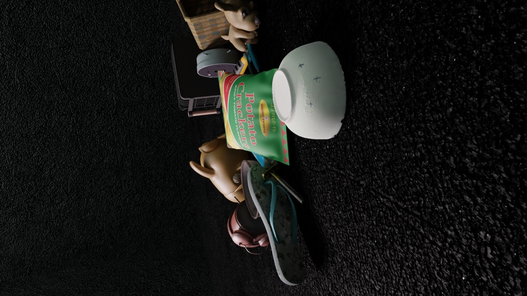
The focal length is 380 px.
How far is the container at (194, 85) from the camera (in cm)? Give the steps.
Edge pixels: (188, 37), (200, 115)
Actual size across the line of sight ≈ 26.1 cm
Apparent size = √((200 − 188)² + (115 − 37)²) = 79 px
Depth = focal length × actual size ÷ apparent size = 380 × 26.1 ÷ 79 = 125.5 cm
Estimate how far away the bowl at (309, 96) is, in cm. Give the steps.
Edge pixels: (313, 42), (313, 139)
Actual size across the line of sight ≈ 15.2 cm
Apparent size = 139 − 42 = 97 px
Depth = focal length × actual size ÷ apparent size = 380 × 15.2 ÷ 97 = 59.5 cm
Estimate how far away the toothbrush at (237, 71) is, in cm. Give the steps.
Edge pixels: (219, 84), (248, 56)
Actual size across the line of sight ≈ 10.9 cm
Apparent size = √((248 − 219)² + (84 − 56)²) = 40 px
Depth = focal length × actual size ÷ apparent size = 380 × 10.9 ÷ 40 = 103.5 cm
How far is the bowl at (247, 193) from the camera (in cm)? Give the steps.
Edge pixels: (253, 160), (252, 217)
Actual size across the line of sight ≈ 14.0 cm
Apparent size = √((253 − 252)² + (217 − 160)²) = 57 px
Depth = focal length × actual size ÷ apparent size = 380 × 14.0 ÷ 57 = 93.3 cm
